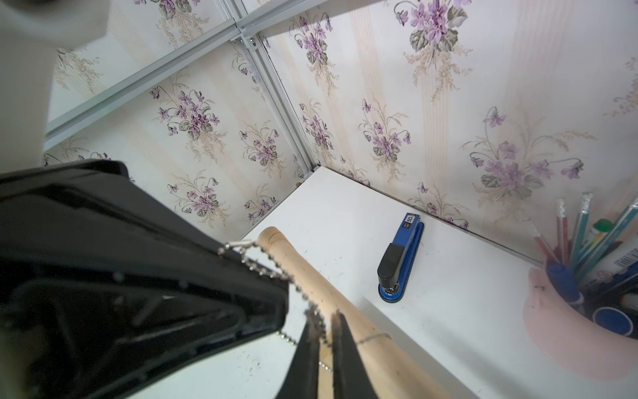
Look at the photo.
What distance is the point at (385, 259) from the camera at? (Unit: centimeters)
36 centimeters
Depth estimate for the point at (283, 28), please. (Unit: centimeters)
46 centimeters
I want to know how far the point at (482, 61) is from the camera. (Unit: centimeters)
25 centimeters
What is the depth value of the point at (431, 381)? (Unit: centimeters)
10 centimeters
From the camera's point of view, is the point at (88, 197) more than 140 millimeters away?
No
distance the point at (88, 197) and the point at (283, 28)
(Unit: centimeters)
51 centimeters
